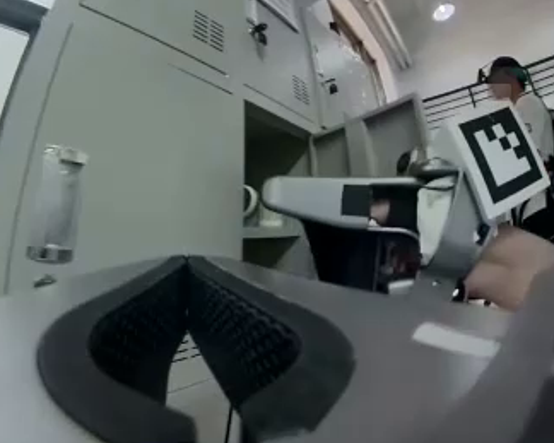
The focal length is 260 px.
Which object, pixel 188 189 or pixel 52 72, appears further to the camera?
pixel 188 189

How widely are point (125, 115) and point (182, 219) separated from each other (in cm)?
14.2

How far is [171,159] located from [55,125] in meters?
0.141

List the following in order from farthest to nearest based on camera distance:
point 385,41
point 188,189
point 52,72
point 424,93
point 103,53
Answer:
point 424,93, point 385,41, point 188,189, point 103,53, point 52,72

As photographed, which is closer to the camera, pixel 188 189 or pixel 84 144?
pixel 84 144

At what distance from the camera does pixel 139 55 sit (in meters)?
0.236

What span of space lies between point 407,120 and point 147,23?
1.483ft

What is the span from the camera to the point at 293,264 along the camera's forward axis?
25.43 inches

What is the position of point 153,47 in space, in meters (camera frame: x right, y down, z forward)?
(-0.150, -0.219, 0.250)

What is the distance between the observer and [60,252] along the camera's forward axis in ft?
0.622

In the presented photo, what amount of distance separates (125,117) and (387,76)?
718.9 cm

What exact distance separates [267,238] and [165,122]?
1.487 ft

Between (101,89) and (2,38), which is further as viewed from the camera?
(2,38)

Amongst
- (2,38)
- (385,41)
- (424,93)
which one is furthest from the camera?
(424,93)

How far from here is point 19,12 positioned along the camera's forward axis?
1.358 ft

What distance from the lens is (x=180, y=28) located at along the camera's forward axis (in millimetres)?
284

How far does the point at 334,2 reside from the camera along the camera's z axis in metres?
3.718

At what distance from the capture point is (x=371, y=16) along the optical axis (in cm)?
436.5

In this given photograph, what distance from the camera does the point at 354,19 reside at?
168.58 inches

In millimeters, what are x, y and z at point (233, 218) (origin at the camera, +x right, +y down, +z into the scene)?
(-61, -4, 374)

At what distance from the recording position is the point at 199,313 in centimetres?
10.7

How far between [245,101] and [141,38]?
20.8 centimetres

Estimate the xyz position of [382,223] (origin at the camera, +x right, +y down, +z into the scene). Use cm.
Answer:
(6.4, 0.3, 16.7)
